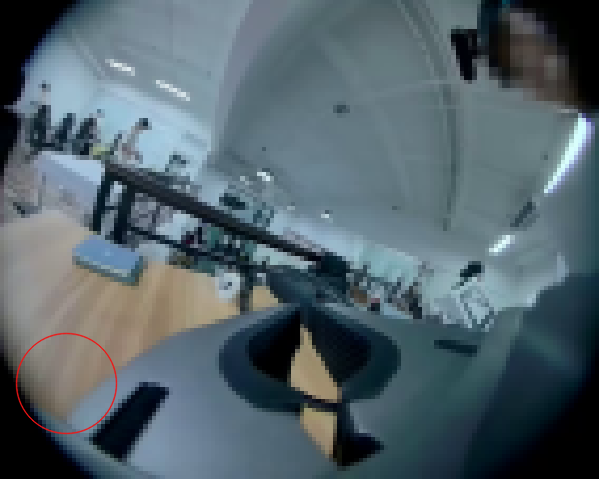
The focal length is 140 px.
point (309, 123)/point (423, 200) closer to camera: Point (309, 123)
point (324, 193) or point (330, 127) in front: Point (330, 127)
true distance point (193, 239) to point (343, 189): 6.59 m
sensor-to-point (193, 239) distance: 5.47 m
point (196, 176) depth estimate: 3.71 m
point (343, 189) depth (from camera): 4.53 m
